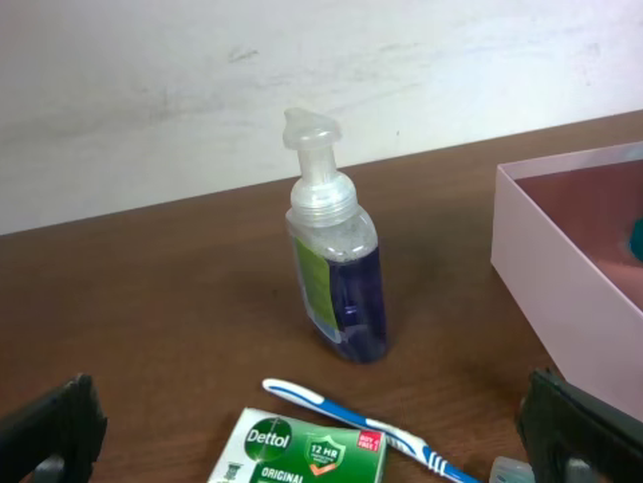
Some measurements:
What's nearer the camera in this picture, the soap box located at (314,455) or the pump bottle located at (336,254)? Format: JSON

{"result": "soap box"}

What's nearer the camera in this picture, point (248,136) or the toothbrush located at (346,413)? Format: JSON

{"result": "toothbrush located at (346,413)"}

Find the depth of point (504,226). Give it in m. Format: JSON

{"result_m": 0.348}

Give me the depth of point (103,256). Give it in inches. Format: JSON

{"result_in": 20.6}

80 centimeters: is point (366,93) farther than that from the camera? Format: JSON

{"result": false}

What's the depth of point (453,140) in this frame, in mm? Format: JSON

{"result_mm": 623}

